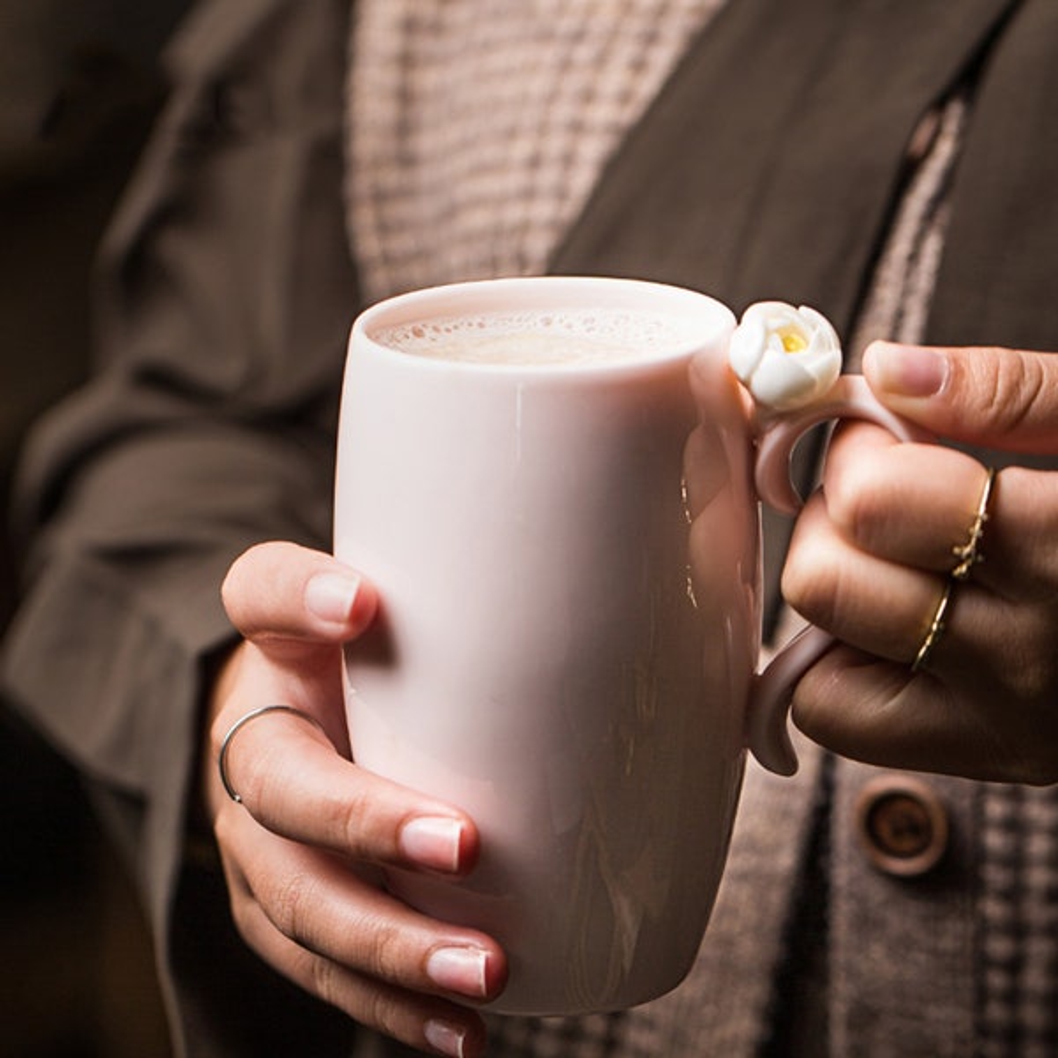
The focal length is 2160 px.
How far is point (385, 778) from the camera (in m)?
0.373
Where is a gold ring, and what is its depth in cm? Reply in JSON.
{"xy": [976, 533], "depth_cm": 35.0}
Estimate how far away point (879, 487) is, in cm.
34.3
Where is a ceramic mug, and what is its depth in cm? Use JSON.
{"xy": [563, 610], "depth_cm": 34.6}
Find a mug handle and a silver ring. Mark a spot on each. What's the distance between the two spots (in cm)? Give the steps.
Mug handle: pixel (789, 499), depth ≈ 37.1 cm
Silver ring: pixel (238, 727), depth ≈ 39.9 cm
Offset in the image plane ≈ 10.7 cm
Depth offset = 39.9 − 37.1 = 2.8 cm
Total distance = √(offset in the image plane² + depth offset²) = √(10.7² + 2.8²) = 11.1 cm
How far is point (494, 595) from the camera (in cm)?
34.5
